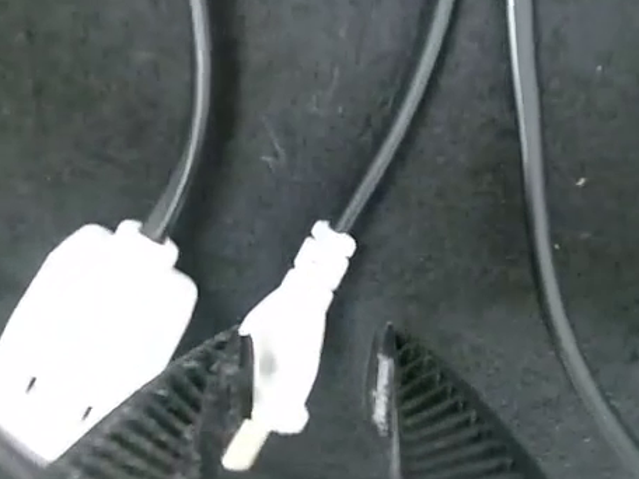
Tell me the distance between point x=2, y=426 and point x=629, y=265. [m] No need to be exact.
About 0.13 m.
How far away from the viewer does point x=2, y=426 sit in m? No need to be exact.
I'd say 0.12 m.
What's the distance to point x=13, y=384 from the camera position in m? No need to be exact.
That's 0.12 m.
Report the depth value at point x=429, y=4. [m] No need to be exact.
I'd say 0.11 m.
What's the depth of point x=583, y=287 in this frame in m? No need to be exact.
0.13 m or so.
